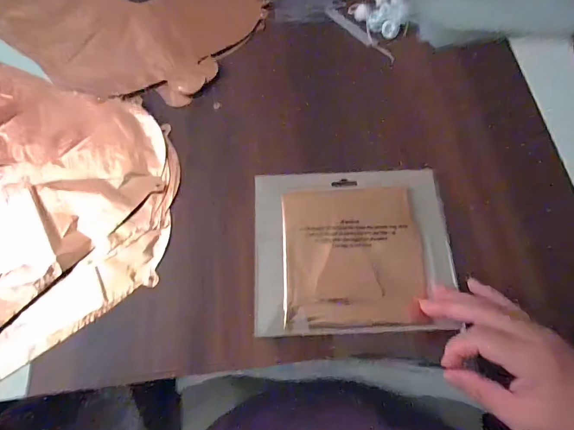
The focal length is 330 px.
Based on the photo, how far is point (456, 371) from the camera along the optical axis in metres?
0.259

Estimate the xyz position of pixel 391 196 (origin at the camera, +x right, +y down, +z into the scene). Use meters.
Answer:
(0.110, -0.020, 0.340)

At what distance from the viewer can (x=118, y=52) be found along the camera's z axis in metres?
0.419

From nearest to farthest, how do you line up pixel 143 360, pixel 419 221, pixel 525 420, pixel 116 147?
pixel 525 420 → pixel 143 360 → pixel 419 221 → pixel 116 147

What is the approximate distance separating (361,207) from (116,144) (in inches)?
11.08

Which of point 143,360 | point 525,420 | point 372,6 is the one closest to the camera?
point 525,420

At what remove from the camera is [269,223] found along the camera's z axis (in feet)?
1.098

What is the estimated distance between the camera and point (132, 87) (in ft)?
1.300

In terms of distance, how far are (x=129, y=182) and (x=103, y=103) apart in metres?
0.111

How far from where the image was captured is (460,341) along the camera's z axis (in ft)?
0.851

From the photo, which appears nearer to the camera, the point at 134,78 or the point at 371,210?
the point at 371,210

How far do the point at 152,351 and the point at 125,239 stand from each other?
0.113 metres

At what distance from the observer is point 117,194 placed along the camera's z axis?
0.352 m

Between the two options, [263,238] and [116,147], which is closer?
[263,238]

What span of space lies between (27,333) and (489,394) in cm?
39.8

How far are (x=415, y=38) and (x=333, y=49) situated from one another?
109mm

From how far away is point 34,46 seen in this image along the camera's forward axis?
0.428m

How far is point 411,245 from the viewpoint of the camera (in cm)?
32.5

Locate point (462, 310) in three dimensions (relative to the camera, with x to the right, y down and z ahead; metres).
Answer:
(0.150, 0.081, 0.275)

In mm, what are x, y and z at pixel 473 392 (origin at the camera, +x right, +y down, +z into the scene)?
(144, 136, 249)

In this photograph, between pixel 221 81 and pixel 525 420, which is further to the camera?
pixel 221 81

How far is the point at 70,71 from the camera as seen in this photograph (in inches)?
16.17

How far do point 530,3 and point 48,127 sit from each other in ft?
2.074
